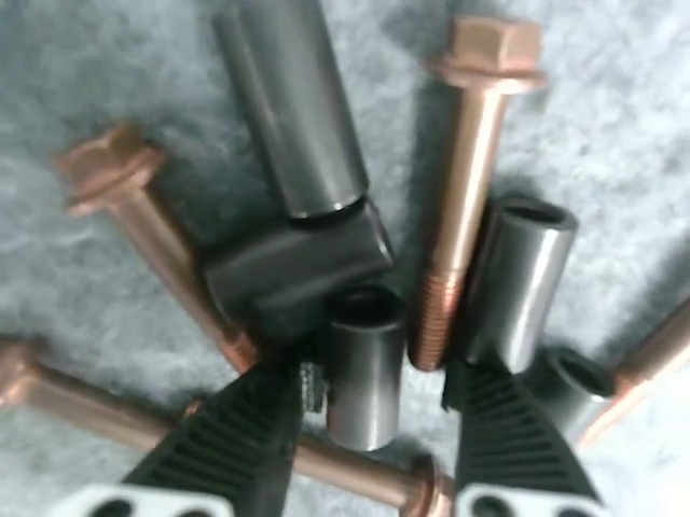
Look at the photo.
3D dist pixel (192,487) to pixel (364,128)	6.6 cm.
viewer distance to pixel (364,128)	8.3 cm.
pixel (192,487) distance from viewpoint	7.9 cm.
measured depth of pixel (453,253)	9.0 cm.
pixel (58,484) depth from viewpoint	12.4 cm.
